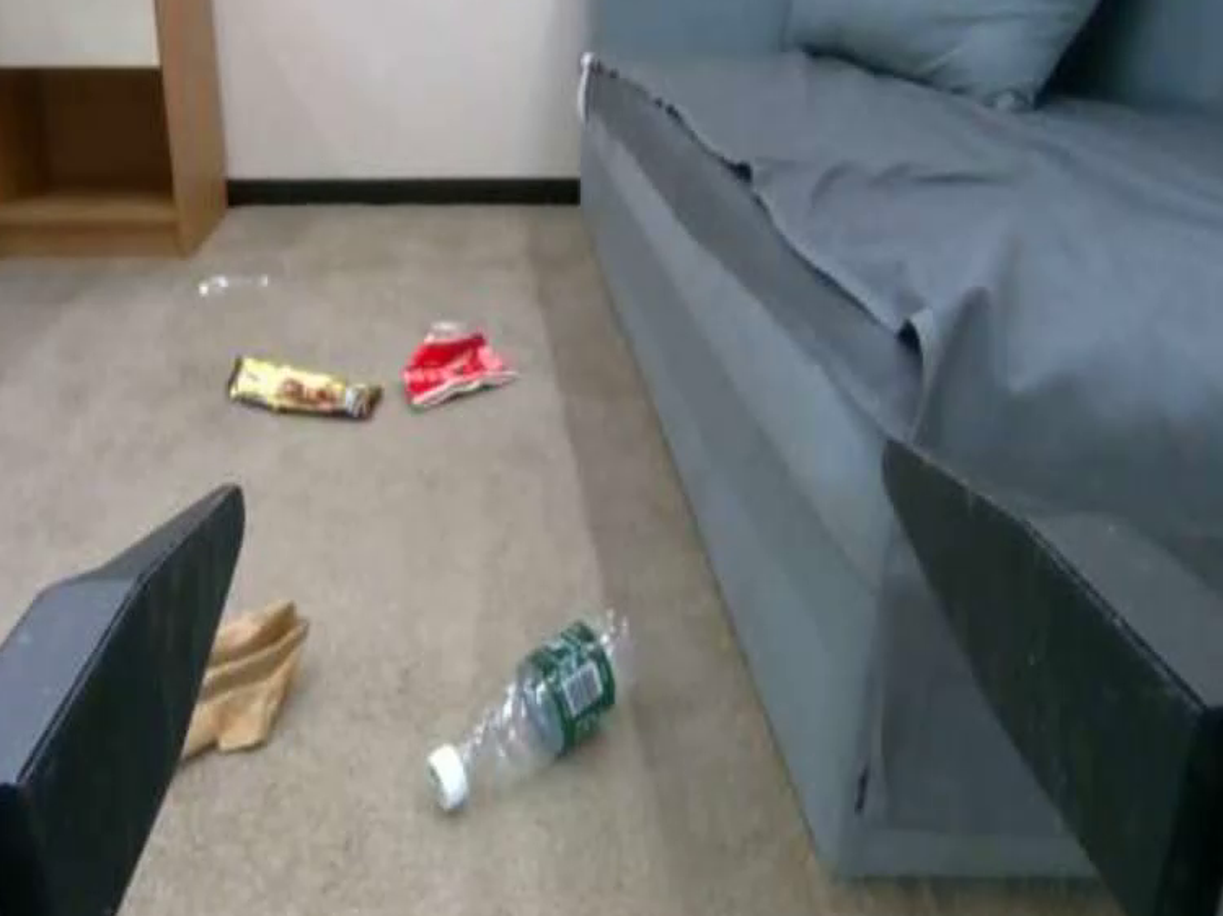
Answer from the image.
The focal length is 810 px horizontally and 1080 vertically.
The real width of the green label at (x=576, y=685) is roughly 5.2 centimetres.
The red-white wrapper at (x=457, y=365) appears at a camera distance of 113.2 centimetres.
Comparing how far the crumpled brown paper bag at (x=245, y=677) and the gold-brown wrapper at (x=304, y=385) are from the camera, the farther is the gold-brown wrapper.
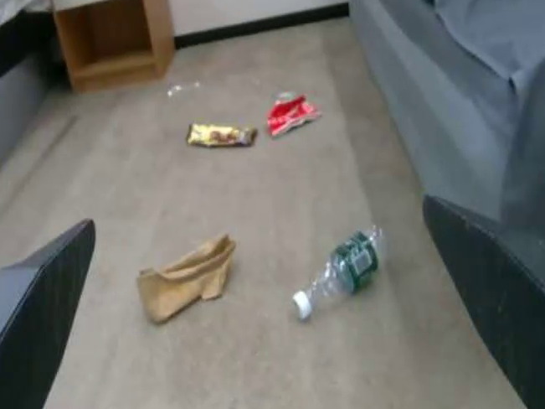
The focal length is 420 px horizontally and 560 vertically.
The bottle at (x=343, y=271) appears at a camera distance of 66.9 centimetres.
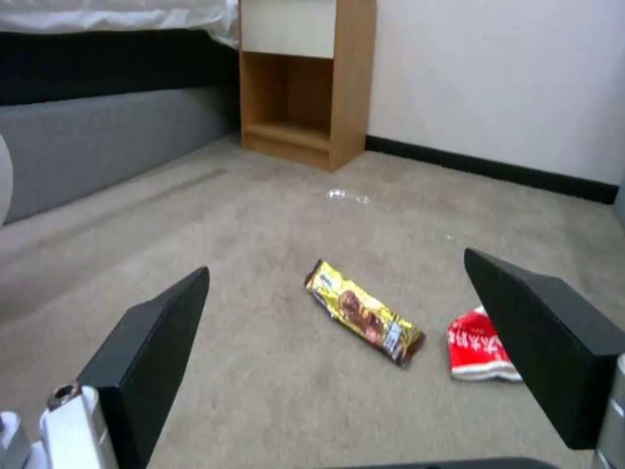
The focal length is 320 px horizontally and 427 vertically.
The gold-brown bar wrapper at (x=363, y=311) appears at a camera distance of 51.2 centimetres.
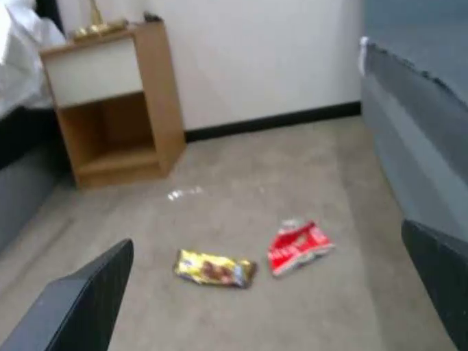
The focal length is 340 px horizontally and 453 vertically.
The red-white wrapper at (x=299, y=246) appears at a camera distance of 80.7 centimetres.
